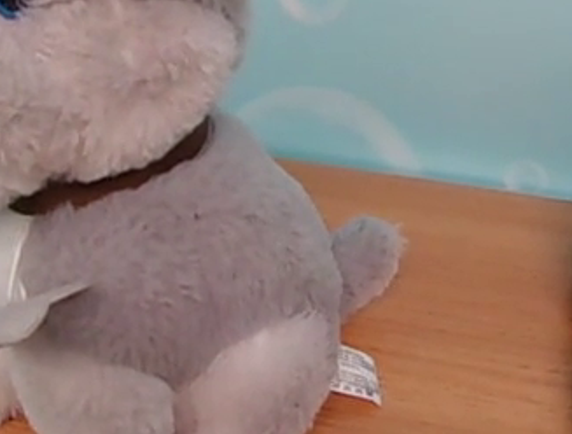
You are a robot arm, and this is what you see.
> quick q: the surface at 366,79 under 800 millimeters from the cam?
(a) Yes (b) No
(a)
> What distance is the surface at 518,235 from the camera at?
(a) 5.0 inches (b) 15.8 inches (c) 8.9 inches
(b)
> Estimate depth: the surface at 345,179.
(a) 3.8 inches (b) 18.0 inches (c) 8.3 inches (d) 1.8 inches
(b)
